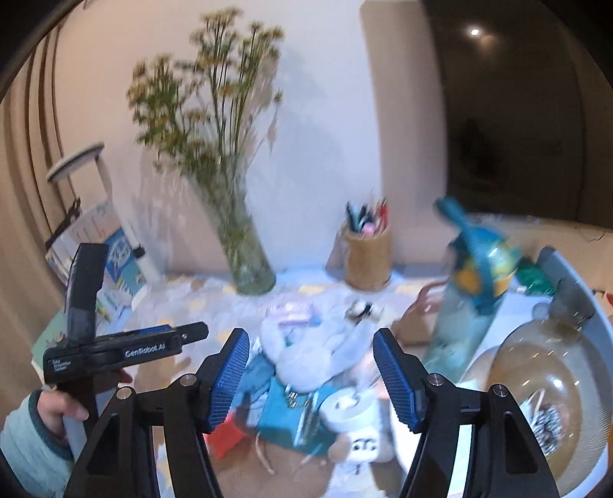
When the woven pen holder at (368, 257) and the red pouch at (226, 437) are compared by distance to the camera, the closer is the red pouch.
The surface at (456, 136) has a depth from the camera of 0.24 metres.
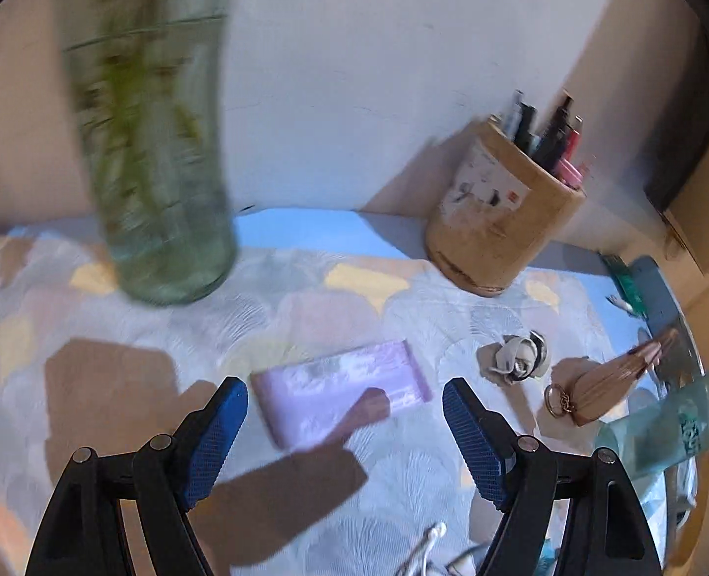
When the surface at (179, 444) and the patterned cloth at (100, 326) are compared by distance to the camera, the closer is the surface at (179, 444).
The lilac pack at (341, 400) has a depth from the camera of 0.14 metres.
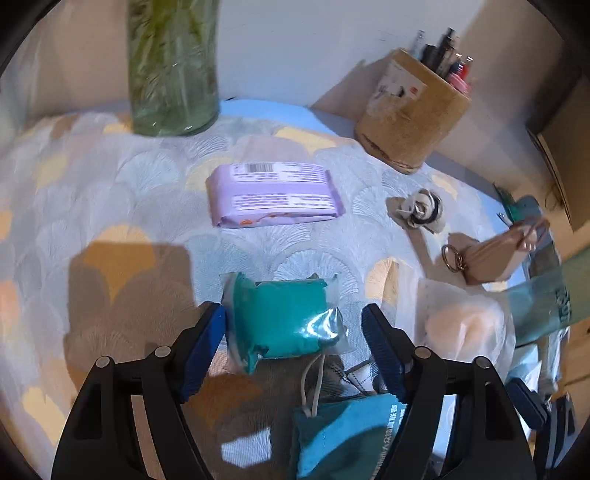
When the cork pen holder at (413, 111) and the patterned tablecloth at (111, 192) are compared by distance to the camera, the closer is the patterned tablecloth.
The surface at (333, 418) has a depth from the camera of 0.09 metres.
